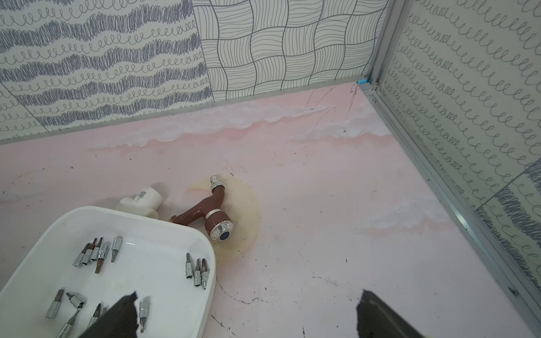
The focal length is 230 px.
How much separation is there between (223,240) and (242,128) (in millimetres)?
233

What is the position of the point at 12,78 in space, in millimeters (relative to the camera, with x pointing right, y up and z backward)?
(-517, 169, -413)

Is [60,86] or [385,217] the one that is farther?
[60,86]

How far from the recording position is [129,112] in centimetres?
52.9

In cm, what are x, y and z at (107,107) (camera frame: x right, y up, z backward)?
(-38.1, 13.4, -50.7)

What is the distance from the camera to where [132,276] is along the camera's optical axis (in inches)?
12.22

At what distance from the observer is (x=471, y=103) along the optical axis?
1.330 ft

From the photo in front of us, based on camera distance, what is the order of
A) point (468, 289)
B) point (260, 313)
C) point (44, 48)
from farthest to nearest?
point (44, 48)
point (468, 289)
point (260, 313)

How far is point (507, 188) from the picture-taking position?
37.5cm

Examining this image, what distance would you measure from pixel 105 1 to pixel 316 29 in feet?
1.30

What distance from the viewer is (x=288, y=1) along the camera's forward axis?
44.9cm

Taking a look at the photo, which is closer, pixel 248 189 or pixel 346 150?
pixel 248 189

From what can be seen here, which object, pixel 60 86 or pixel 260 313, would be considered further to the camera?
pixel 60 86

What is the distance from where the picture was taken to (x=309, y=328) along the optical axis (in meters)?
0.28

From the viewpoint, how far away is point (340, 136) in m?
0.47

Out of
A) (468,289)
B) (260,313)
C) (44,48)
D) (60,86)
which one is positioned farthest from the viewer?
(60,86)

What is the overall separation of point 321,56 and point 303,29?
77 millimetres

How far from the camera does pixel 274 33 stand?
48.4cm

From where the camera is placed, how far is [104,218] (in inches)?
12.37

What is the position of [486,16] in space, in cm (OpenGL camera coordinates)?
(29.7, 19.7, -36.3)

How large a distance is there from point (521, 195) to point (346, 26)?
0.39m

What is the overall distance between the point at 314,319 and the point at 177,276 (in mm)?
187

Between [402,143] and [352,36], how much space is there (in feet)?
0.80
